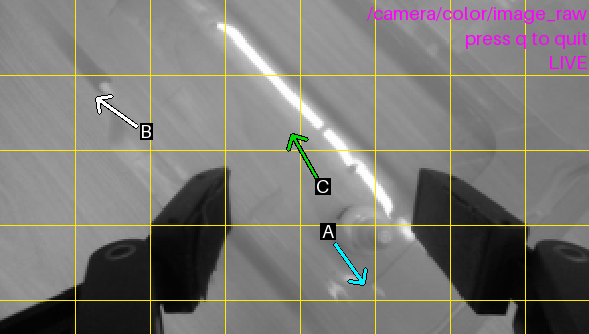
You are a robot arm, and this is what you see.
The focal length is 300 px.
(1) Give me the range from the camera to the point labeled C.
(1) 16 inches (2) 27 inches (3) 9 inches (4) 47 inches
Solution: 3
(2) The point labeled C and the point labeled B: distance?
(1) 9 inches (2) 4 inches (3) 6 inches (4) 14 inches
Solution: 3
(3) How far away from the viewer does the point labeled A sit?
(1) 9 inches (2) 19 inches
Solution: 1
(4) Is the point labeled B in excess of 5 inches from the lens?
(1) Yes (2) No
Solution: 1
